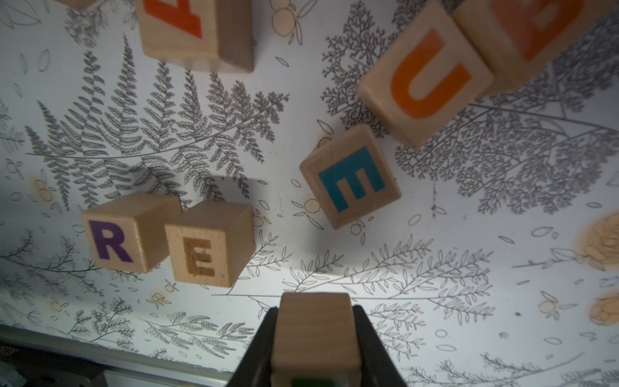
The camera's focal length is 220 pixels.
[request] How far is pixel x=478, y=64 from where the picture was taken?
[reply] Approximately 6.6 centimetres
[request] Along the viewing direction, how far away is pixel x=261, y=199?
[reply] Approximately 12.0 centimetres
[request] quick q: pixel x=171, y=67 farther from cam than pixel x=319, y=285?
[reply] No
